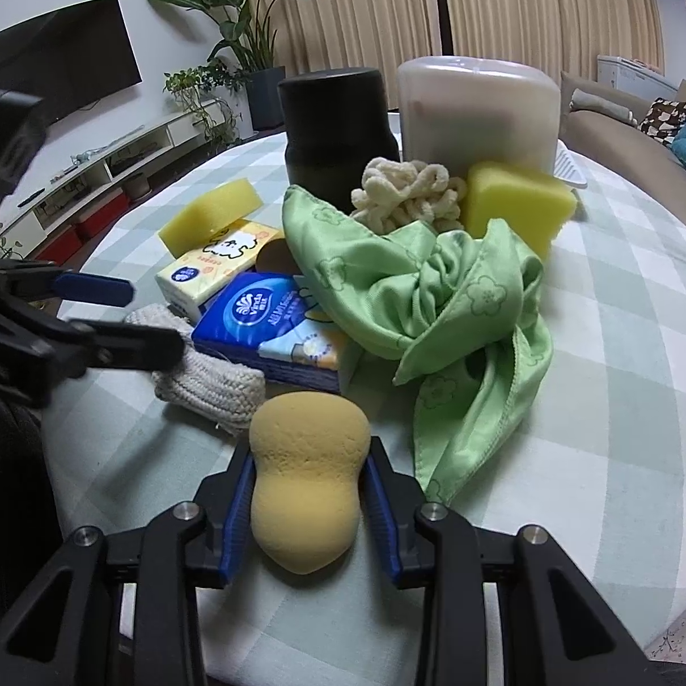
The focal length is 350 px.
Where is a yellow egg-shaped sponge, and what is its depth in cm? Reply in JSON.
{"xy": [309, 440], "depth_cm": 9.3}
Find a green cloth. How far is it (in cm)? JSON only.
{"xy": [448, 337], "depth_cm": 10.2}
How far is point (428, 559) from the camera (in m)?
0.063
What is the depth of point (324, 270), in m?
0.120
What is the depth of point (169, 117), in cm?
162.5
